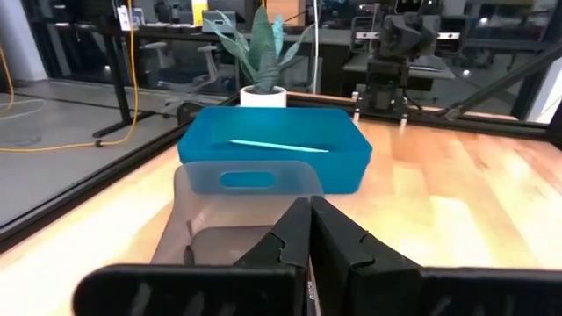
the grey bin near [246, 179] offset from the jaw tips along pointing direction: 7.7 inches.
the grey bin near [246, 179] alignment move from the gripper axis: 2.1 inches left, 2.9 inches down.
